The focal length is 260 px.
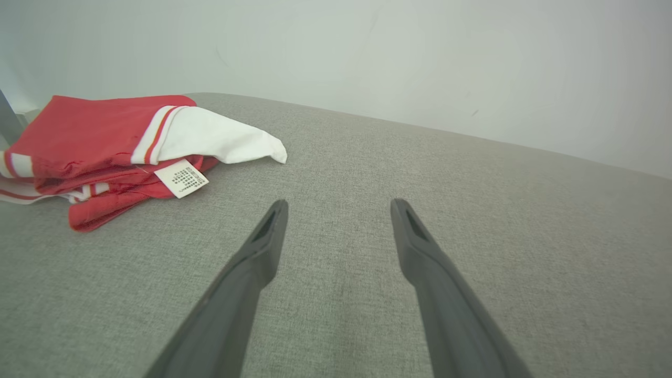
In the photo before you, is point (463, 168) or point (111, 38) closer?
point (463, 168)

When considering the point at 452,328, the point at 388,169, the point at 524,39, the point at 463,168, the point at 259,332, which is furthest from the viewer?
the point at 524,39

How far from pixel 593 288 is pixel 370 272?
7.37 inches

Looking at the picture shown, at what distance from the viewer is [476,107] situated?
57.5 cm

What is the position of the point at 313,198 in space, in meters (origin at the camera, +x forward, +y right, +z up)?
(0.231, -0.021, 0.001)

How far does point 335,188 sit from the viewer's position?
245mm

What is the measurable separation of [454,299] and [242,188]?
20.4cm

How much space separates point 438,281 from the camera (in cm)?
7.1

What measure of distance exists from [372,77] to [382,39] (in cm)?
7.5

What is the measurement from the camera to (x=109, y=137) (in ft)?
0.67

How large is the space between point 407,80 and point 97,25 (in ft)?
2.32

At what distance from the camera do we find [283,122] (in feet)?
1.16

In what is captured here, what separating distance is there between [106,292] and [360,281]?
16.4 centimetres

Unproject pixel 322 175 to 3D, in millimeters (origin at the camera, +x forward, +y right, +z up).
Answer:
(257, -14, 24)

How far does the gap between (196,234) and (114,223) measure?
66mm

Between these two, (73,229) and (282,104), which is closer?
(73,229)

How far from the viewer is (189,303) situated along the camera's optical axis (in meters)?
0.15

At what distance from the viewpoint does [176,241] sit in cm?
18.3

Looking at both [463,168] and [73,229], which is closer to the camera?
[73,229]

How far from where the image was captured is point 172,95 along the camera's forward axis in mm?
317

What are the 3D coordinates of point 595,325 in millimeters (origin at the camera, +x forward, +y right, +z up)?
(175, 190, -93)

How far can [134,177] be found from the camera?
0.20m

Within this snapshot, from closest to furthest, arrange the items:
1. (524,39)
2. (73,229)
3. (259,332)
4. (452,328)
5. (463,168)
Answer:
(452,328), (259,332), (73,229), (463,168), (524,39)
